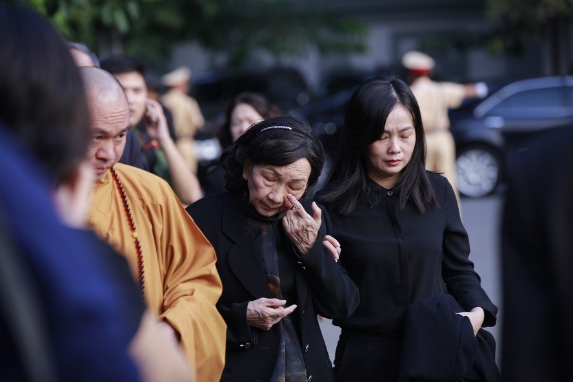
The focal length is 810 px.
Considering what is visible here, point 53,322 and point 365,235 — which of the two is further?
point 365,235

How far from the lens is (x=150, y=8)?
14133 millimetres

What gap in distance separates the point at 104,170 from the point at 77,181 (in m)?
1.37

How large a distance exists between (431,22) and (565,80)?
9.72 m

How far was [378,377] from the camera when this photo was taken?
3.21 meters

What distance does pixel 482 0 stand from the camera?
21922mm

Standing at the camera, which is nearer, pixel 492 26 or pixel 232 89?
pixel 232 89

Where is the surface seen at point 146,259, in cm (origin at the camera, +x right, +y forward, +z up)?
(-46, 267, -23)

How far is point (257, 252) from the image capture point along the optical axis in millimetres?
3041

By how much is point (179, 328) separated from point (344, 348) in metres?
0.99

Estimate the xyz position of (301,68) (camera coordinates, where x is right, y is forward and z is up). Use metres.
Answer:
(0.40, 22.45, 3.42)

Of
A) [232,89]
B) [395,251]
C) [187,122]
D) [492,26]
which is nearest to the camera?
[395,251]

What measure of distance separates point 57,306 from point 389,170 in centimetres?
240

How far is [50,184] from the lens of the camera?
127 centimetres

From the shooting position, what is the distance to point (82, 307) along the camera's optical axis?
114 centimetres

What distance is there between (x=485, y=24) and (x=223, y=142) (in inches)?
717

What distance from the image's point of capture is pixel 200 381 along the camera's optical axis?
266 cm

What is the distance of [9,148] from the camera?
3.85 ft

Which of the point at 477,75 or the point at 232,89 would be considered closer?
the point at 232,89

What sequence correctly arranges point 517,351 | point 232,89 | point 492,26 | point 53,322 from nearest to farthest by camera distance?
point 53,322 → point 517,351 → point 232,89 → point 492,26

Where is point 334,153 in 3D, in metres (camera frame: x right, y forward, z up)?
(0.22, 3.70, 0.17)

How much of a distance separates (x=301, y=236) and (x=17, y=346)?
1898mm

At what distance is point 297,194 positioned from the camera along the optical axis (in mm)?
3148
